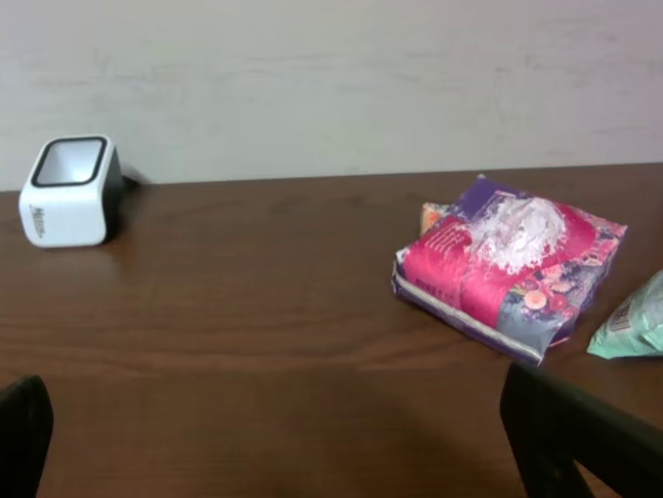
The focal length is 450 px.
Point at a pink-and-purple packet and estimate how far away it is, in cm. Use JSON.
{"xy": [513, 263], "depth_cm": 31.1}
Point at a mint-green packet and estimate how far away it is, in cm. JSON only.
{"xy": [658, 311], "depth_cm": 29.3}
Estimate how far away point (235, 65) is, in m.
0.532
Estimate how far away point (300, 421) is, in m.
0.284
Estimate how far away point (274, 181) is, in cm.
60.7
